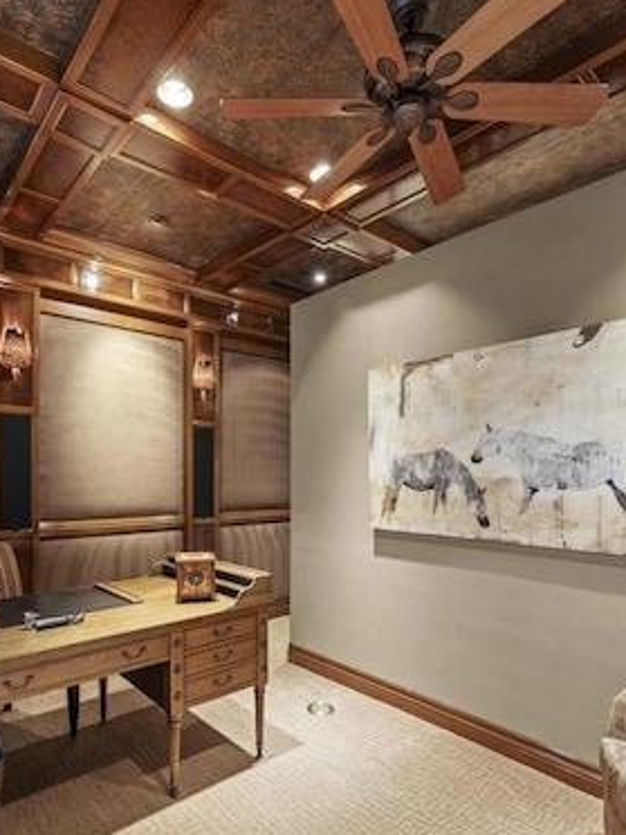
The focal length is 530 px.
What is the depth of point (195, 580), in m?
2.676
